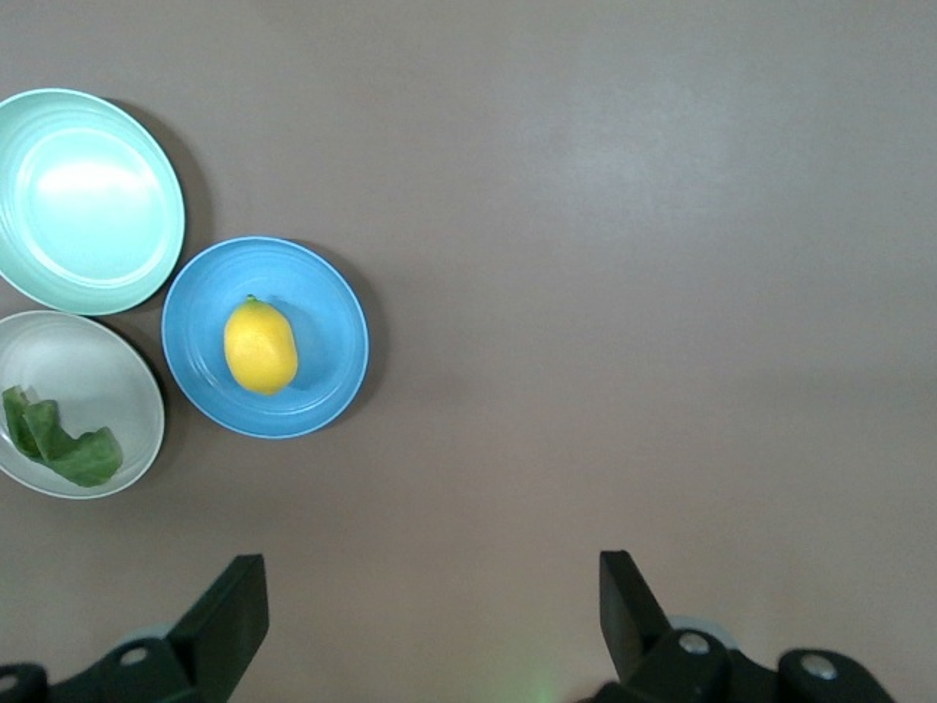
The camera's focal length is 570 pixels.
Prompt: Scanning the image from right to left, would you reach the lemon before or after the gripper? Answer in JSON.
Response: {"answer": "after"}

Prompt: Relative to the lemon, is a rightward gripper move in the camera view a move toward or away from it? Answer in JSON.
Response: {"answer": "away from"}

